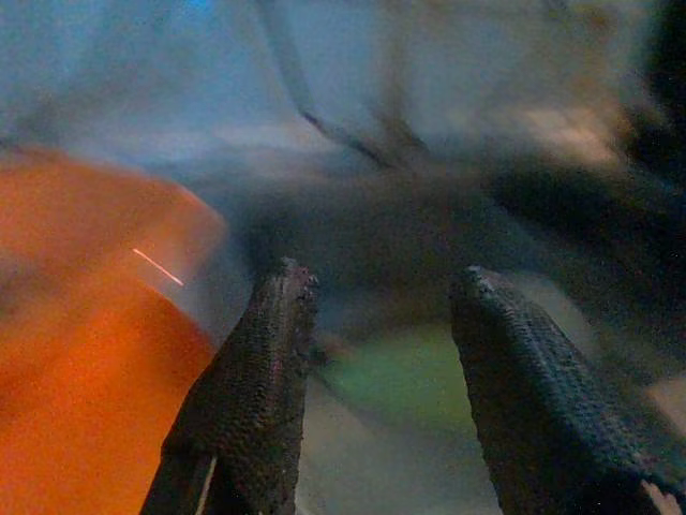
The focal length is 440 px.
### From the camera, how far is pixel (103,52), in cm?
Maybe 40.4 centimeters.

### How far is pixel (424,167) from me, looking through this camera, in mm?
Approximately 517 millimeters.

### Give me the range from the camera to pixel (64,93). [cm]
40.8 centimeters.

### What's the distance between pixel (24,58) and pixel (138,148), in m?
About 0.118 meters apart.

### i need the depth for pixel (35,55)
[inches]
Around 15.2 inches.

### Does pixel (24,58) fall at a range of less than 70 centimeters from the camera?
Yes.

